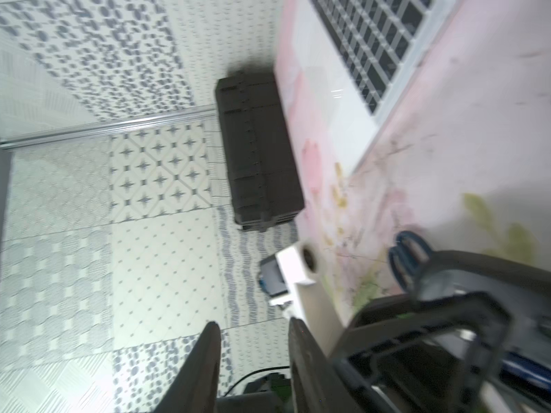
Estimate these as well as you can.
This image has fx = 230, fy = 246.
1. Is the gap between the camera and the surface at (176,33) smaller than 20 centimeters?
No
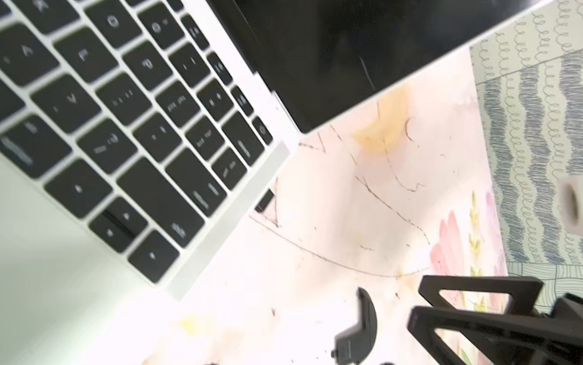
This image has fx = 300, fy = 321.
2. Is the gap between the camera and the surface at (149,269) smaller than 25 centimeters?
Yes
